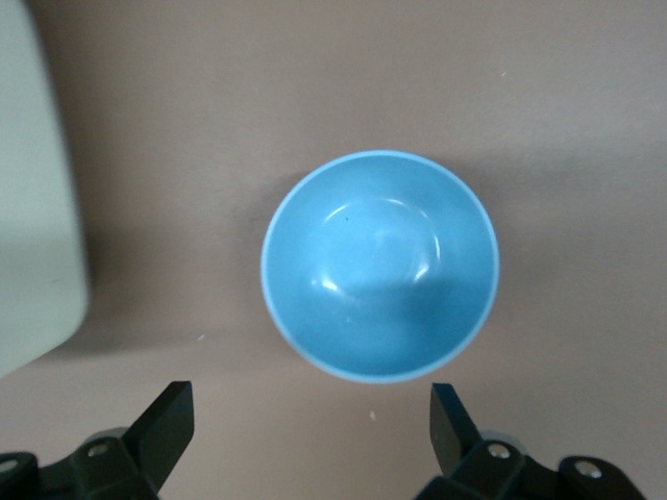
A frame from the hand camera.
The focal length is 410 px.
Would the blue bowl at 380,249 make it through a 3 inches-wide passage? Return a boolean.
false
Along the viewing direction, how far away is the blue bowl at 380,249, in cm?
I'd estimate 27.5 centimetres.
